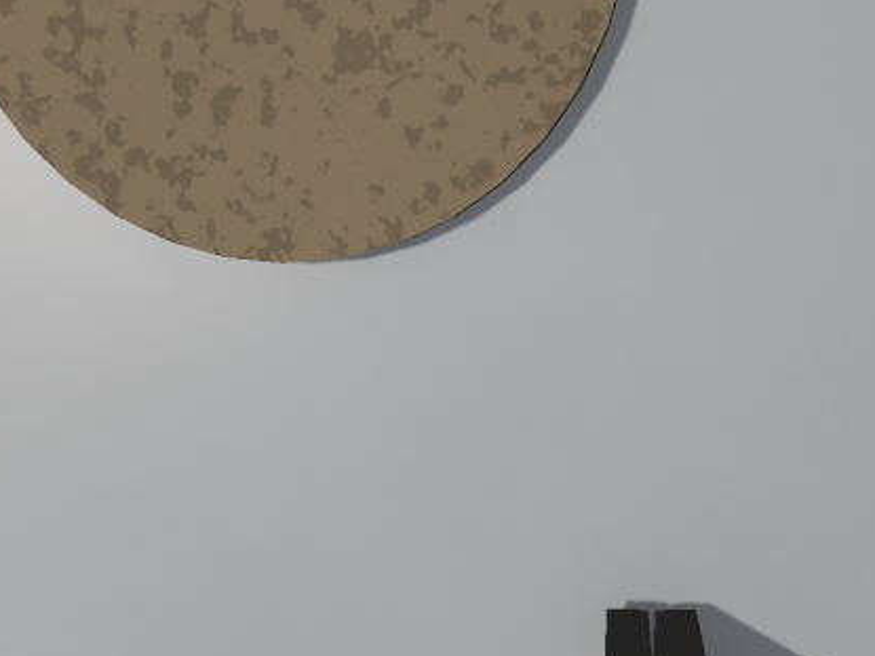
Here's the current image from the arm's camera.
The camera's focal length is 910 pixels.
lateral gap from the jaws to the point at <623, 123>: Left: 0.6 centimeters
lateral gap from the jaws to the coaster at <281, 13>: Left: 5.4 centimeters
fingertips to the point at <667, 180>: 7.0 centimeters
